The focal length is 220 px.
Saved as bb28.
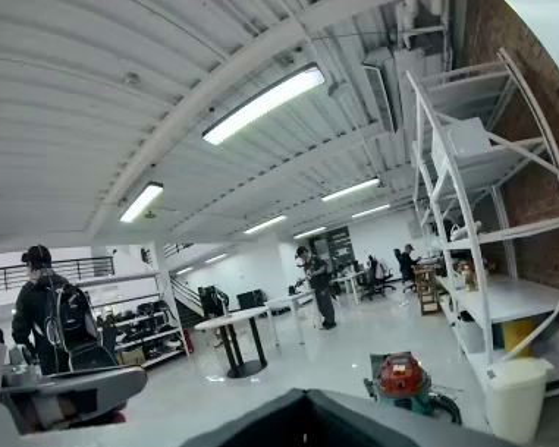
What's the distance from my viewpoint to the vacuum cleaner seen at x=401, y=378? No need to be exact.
roughly 81cm
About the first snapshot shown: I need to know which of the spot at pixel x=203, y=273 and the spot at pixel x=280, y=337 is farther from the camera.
the spot at pixel x=203, y=273
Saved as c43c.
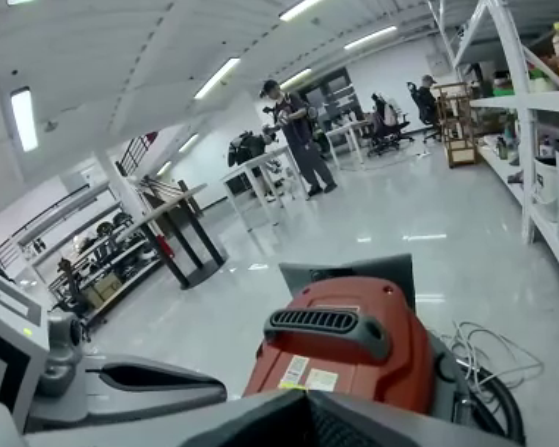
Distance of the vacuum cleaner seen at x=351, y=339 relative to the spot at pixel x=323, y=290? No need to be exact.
roughly 13cm
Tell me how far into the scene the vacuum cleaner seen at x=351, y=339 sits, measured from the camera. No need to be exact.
roughly 16cm
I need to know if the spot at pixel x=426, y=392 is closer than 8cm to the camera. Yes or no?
no
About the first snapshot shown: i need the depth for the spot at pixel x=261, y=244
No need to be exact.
roughly 520cm
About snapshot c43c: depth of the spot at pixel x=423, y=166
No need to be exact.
roughly 231cm
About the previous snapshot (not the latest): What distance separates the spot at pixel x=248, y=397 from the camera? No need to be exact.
roughly 171cm
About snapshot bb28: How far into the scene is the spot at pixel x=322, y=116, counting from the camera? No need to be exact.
roughly 280cm
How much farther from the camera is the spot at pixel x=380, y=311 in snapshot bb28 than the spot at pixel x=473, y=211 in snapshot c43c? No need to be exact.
269cm
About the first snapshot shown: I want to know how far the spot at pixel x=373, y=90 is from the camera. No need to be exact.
roughly 207cm
